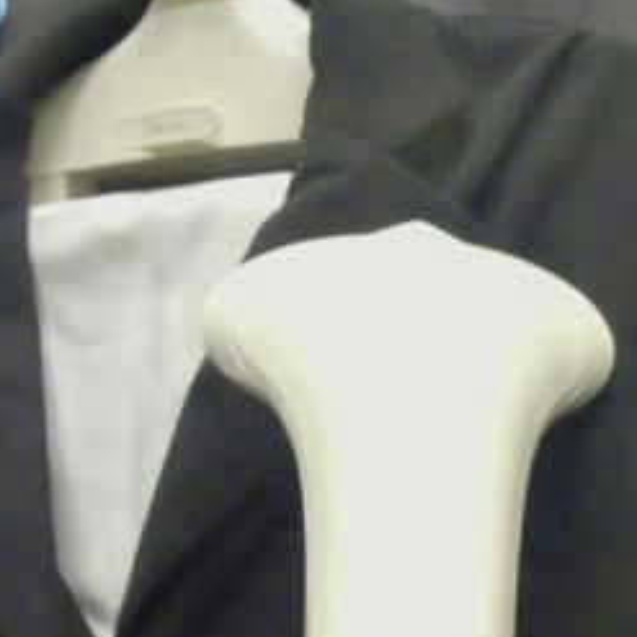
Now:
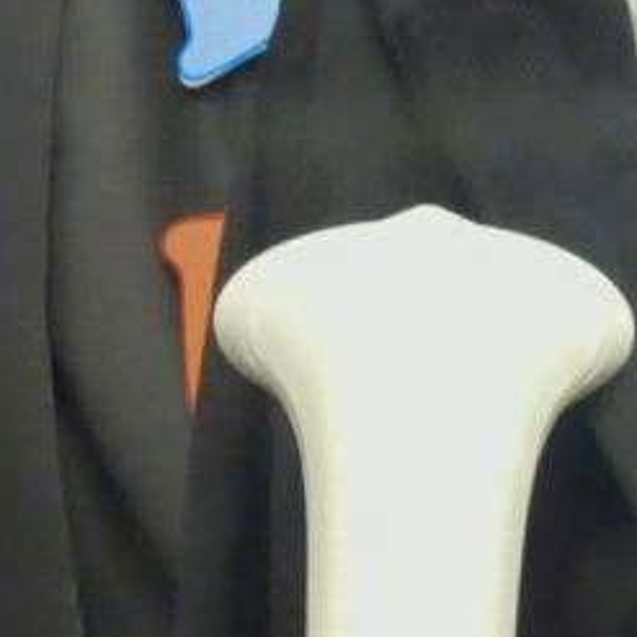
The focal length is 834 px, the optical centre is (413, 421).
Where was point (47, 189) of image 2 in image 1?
out of view
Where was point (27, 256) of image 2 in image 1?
out of view
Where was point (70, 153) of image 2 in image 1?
out of view
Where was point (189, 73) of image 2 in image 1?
out of view
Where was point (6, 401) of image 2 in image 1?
out of view
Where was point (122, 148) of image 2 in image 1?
out of view
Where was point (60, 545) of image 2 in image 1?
out of view
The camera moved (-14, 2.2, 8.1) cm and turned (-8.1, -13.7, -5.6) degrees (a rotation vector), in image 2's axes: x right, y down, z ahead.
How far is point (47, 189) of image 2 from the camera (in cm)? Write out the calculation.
Same point in image 1: out of view, so can't triangulate
Estimated depth: about 84.8 cm
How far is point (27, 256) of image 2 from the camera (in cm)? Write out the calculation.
Same point in image 1: out of view, so can't triangulate
Estimated depth: about 83.8 cm
